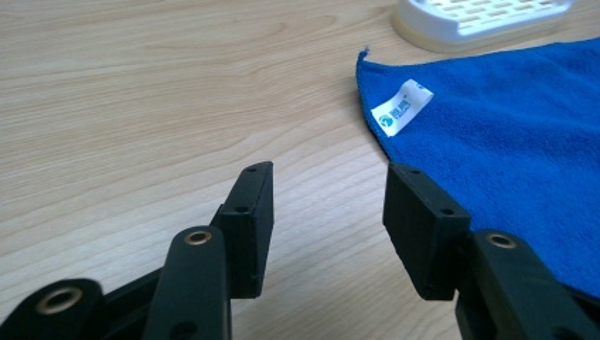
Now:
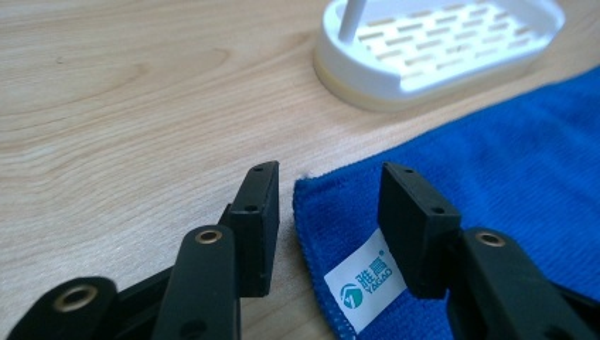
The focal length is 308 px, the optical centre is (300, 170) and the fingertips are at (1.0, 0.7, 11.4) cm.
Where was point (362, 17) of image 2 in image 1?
out of view
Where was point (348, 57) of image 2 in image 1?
[419, 8]
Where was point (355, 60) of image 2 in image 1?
[424, 10]
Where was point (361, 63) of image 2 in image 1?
[429, 12]
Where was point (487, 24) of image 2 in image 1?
out of view
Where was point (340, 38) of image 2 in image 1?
out of view
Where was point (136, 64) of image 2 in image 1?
[279, 23]
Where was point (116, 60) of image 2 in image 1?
[267, 20]
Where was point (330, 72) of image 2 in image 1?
[406, 25]
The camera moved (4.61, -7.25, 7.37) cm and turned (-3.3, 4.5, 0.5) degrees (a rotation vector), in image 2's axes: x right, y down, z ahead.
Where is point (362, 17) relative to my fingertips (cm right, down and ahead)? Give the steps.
In image 1: out of view, so can't triangulate
Estimated depth ~ 17.5 cm
Right of the camera = (x - centre x) * depth / focal length = (362 - 300) * 17.5 / 308 = 3.5 cm
Down from the camera = (y - centre y) * depth / focal length = (17 - 170) * 17.5 / 308 = -8.7 cm
Offset = (right, down, depth) - fingertips = (3.5, -8.7, 17.5) - (1.0, 0.7, 11.4) = (2.5, -9.4, 6.1) cm
Between the fingers? no
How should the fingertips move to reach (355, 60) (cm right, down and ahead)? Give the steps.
In image 1: (424, 10)
Lens distortion: small
Without the rotation = (424, 10) rotated by (3.3, -4.5, -0.5) degrees = (399, -9)
Parallax in y = -9 - 60 = -69 px
Pixels from centre = -9 - 170 = -179 px
Depth = (focal length * move down - pixels from centre * move ahead) / parallax = (308 * (-7.25) - (-179) * 7.37) / (-69) = (-2233 - (-1319.23)) / (-69) = -913.77 / (-69) = 13.2 cm
Right of the camera = (x - centre x) * depth / focal length = (355 - 300) * 13.2 / 308 = 2.4 cm
Down from the camera = (y - centre y) * depth / focal length = (60 - 170) * 13.2 / 308 = -4.7 cm
Offset = (right, down, depth) - fingertips = (2.4, -4.7, 13.2) - (1.0, 0.7, 11.4) = (1.4, -5.4, 1.8) cm
Between the fingers? no
